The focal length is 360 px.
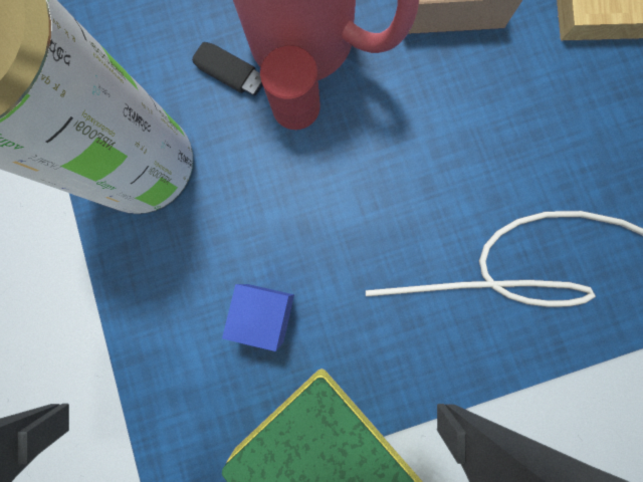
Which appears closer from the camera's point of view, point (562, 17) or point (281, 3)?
point (281, 3)

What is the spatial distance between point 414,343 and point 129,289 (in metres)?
0.18

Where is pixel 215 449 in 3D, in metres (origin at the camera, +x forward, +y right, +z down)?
(0.206, -0.061, 0.121)

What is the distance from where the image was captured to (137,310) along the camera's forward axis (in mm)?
217

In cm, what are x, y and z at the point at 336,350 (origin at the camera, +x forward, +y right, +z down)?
(21.0, 0.9, 6.5)

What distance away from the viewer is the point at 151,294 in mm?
218

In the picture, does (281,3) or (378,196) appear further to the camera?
(378,196)

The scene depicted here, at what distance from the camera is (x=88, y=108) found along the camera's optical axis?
0.431 ft

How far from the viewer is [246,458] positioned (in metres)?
0.18

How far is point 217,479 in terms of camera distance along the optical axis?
8.03 inches

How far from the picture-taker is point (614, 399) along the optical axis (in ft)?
0.67

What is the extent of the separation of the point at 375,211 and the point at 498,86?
11.3 cm

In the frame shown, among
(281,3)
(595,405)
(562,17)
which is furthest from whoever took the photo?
(562,17)

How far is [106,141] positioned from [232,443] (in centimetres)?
17.3

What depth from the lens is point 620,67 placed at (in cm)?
22.5

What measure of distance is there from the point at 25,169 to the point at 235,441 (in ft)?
0.56

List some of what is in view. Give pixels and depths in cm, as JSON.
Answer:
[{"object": "plug", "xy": [227, 68], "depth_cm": 22.5}, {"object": "can", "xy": [82, 115], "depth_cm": 13.0}, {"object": "cylinder", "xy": [291, 86], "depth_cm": 18.9}, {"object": "block", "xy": [258, 316], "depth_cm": 18.6}]

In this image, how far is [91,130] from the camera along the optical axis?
0.450 ft
